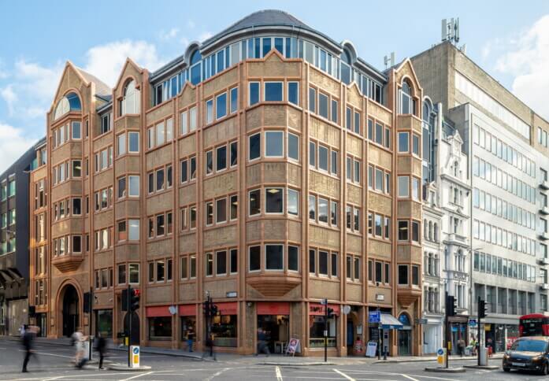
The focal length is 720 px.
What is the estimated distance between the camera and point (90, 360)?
35062 mm

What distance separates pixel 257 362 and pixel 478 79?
162 feet

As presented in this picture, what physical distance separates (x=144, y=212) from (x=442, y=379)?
101 feet

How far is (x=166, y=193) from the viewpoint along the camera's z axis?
5172 centimetres

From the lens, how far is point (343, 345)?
154ft

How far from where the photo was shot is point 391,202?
5350cm

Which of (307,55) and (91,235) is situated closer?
(307,55)

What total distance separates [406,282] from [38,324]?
35998 mm

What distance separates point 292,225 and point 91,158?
939 inches

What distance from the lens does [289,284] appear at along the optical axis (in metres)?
43.2

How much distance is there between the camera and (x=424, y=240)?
57.8 meters

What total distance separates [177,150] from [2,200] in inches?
1460

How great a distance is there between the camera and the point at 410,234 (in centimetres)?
5378

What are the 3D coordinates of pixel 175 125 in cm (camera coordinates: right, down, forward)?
(-709, -464, 5138)

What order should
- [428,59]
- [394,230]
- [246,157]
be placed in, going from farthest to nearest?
[428,59] → [394,230] → [246,157]

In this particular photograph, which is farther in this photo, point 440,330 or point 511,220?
point 511,220

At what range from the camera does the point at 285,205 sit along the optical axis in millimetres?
43438

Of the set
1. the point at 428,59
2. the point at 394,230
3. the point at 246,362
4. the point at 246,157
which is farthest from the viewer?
the point at 428,59

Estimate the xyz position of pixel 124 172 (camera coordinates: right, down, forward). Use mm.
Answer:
(-11394, -1409, 54750)

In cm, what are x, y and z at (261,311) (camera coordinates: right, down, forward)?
(-77, 737, 4381)

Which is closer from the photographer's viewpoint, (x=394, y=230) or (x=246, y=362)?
(x=246, y=362)

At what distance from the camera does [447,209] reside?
205ft

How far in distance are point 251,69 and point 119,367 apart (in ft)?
69.7
